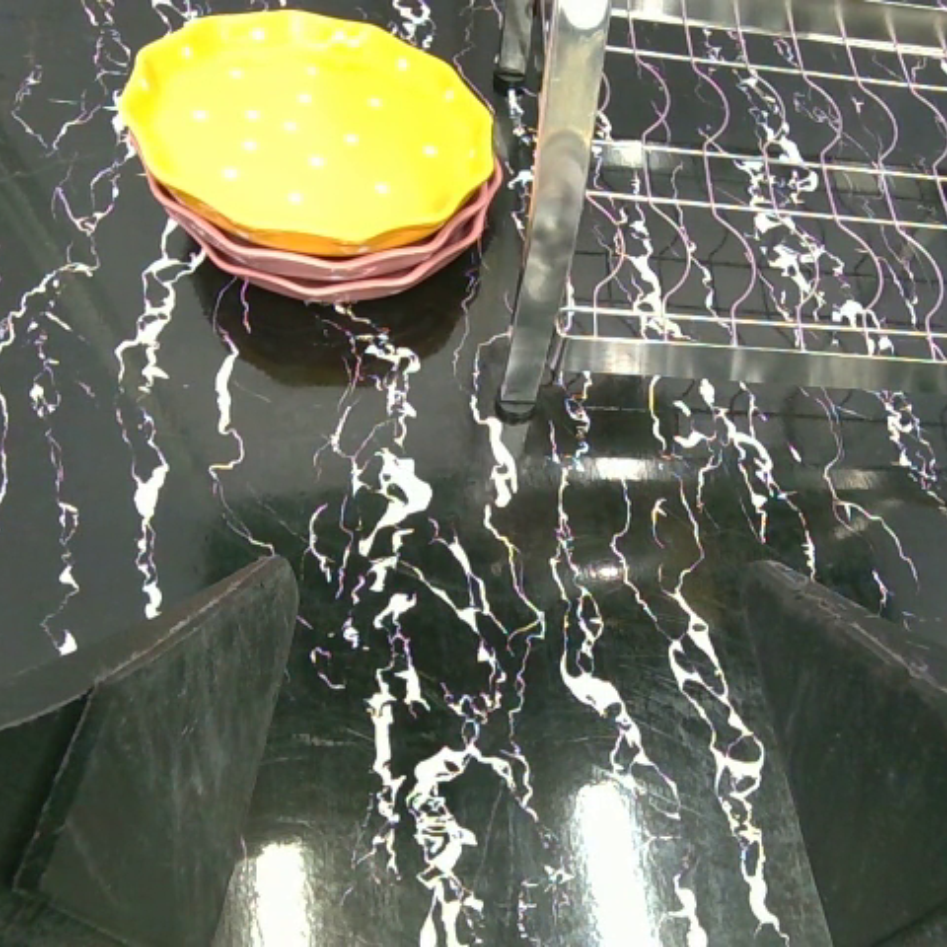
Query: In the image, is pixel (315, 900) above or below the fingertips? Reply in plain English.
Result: In the image, pixel (315, 900) is below the fingertips.
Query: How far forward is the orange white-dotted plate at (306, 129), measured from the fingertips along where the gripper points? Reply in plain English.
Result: 0.346 metres or so.
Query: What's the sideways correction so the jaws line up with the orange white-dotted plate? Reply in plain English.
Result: Just about 0.129 metres left.
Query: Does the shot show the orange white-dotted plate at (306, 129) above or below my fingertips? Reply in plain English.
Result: The orange white-dotted plate at (306, 129) appears above the fingertips in the shot.
